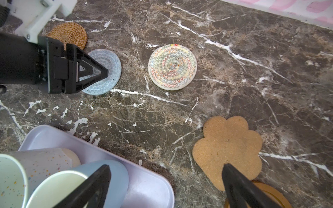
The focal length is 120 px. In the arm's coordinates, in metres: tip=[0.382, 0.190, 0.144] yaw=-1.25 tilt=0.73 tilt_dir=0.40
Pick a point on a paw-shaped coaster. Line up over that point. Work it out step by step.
Paw-shaped coaster: pixel (226, 145)
Going straight down, the gripper lands at: (168, 151)
Error right in the image ~ 0.107 m
Error up in the image ~ 0.009 m
Image right, in the arm's axes = (cos(yaw), sin(yaw)) = (cos(-1.25), sin(-1.25)) = (0.315, -0.949)
Image up, in the arm's axes = (-sin(yaw), cos(yaw)) = (0.949, 0.315)
Move = error right * image right + error up * image up = 0.107 * (0.315, -0.949) + 0.009 * (0.949, 0.315) = (0.042, -0.099) m
Goal = tip + move = (0.382, 0.190) + (0.042, -0.099) = (0.424, 0.091) m
Distance to move = sqrt(0.042**2 + (-0.099)**2) = 0.108 m
Lined up before moving (within 0.02 m)? 0.108 >= 0.02, so no
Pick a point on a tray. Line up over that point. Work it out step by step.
Tray: pixel (149, 185)
Going straight down, the gripper lands at: (168, 151)
Error right in the image ~ -0.034 m
Error up in the image ~ -0.055 m
Image right, in the arm's axes = (cos(yaw), sin(yaw)) = (cos(-1.25), sin(-1.25)) = (0.315, -0.949)
Image up, in the arm's axes = (-sin(yaw), cos(yaw)) = (0.949, 0.315)
Move = error right * image right + error up * image up = -0.034 * (0.315, -0.949) + (-0.055) * (0.949, 0.315) = (-0.063, 0.015) m
Goal = tip + move = (0.382, 0.190) + (-0.063, 0.015) = (0.319, 0.205) m
Distance to move = sqrt((-0.063)**2 + 0.015**2) = 0.065 m
Lined up before moving (within 0.02 m)? 0.065 >= 0.02, so no
